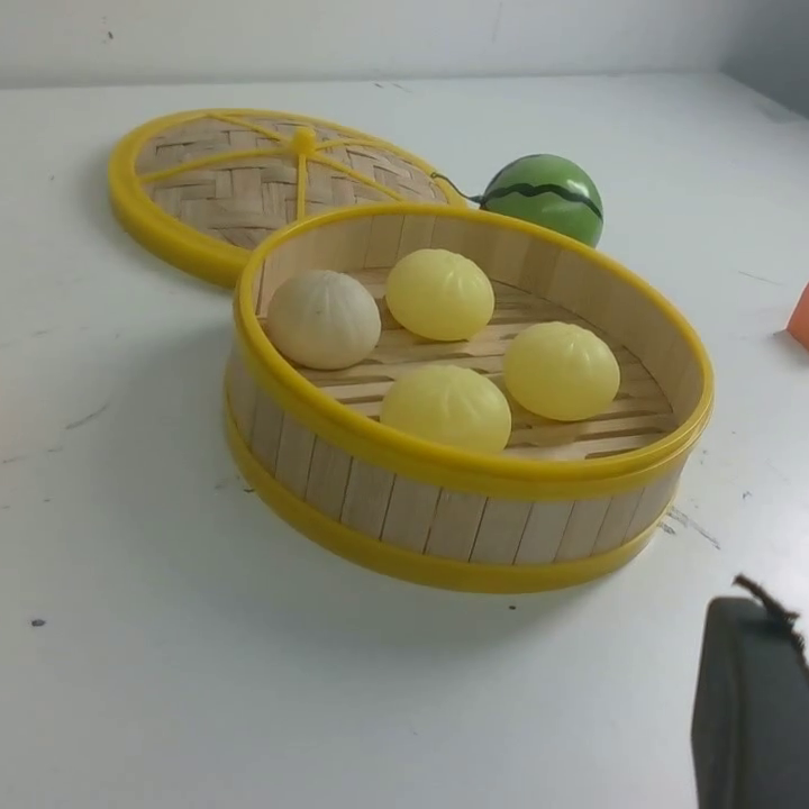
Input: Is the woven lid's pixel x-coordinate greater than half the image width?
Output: No
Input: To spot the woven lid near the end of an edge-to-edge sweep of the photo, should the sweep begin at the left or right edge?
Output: Right
